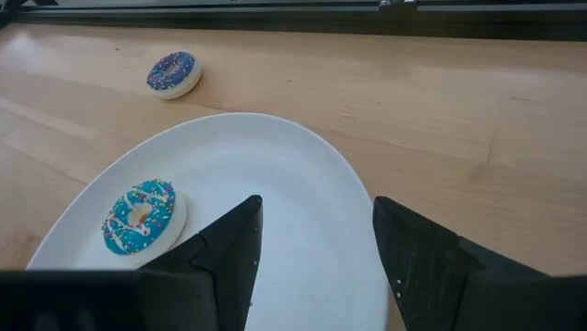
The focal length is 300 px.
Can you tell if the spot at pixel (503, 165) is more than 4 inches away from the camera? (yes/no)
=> Yes.
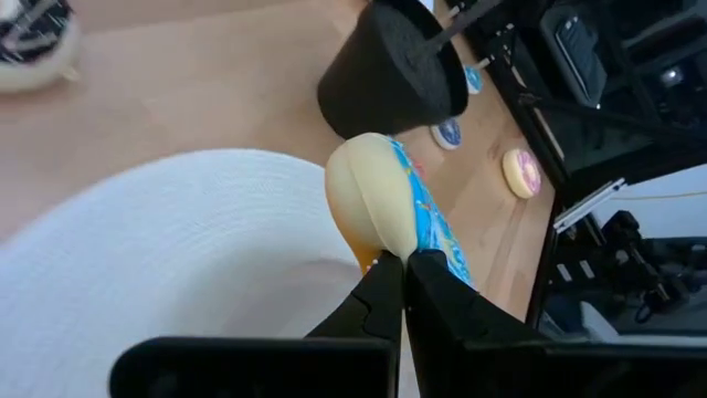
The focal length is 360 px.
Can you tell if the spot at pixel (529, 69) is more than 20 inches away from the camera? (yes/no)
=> Yes.
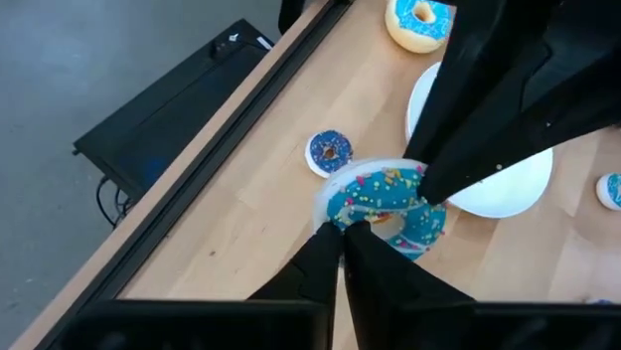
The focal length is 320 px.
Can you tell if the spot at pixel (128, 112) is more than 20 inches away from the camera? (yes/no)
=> Yes.
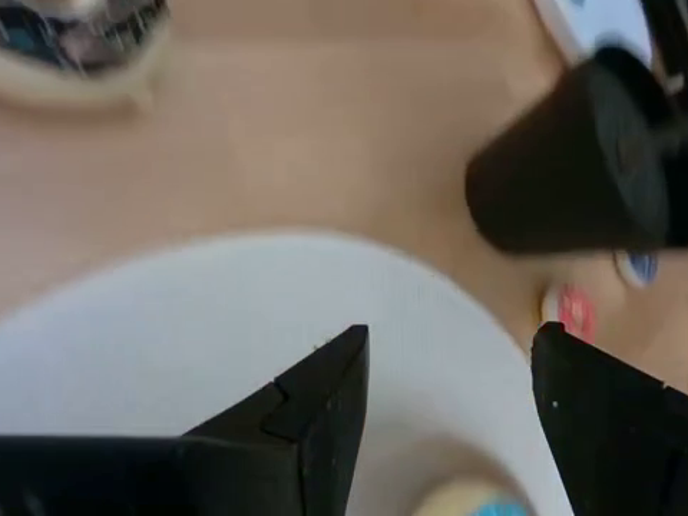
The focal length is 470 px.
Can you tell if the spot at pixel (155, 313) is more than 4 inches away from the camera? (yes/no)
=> Yes.
